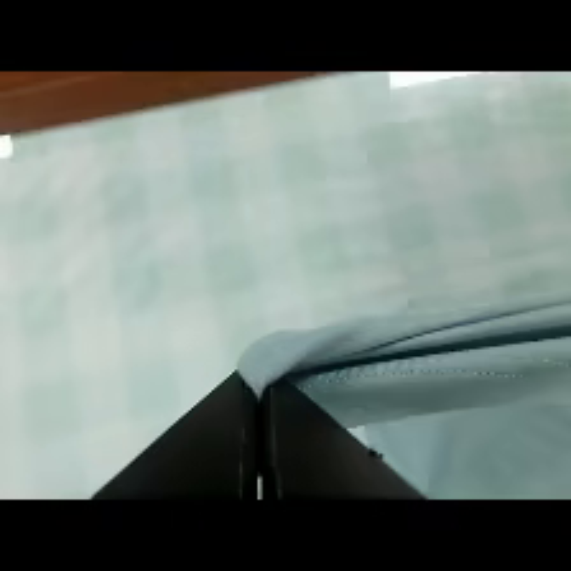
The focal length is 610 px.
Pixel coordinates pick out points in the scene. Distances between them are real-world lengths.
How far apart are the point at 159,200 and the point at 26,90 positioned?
16.4 cm

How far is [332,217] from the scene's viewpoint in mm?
522

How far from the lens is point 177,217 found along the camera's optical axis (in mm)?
525

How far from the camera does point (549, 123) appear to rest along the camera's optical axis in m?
0.543

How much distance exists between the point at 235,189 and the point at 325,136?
9.4cm

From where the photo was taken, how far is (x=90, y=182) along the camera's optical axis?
53.6 cm

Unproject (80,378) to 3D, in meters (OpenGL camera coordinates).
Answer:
(-0.148, -0.067, -0.490)

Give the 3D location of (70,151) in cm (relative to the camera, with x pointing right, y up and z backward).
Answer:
(-17.4, 12.8, -54.4)

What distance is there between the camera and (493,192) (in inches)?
20.71

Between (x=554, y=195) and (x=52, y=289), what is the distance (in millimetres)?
433

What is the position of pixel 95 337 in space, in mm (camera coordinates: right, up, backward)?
(-138, -35, -498)

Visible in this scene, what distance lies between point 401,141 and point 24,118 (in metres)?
0.338

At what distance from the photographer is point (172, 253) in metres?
0.516

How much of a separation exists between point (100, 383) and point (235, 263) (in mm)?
146

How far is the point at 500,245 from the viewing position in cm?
51.3

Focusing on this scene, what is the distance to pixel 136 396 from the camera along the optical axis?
0.485m

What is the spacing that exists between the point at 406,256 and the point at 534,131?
0.547ft

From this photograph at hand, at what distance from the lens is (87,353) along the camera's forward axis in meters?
0.495
